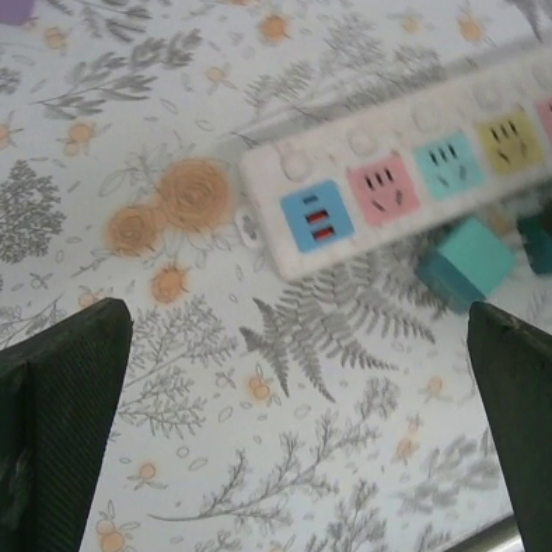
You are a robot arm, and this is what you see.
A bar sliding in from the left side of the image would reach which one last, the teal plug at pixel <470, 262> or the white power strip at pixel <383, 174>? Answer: The teal plug
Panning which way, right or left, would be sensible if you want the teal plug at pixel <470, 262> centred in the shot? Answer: Right
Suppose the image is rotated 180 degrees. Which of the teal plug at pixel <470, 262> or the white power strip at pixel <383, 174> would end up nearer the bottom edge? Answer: The white power strip
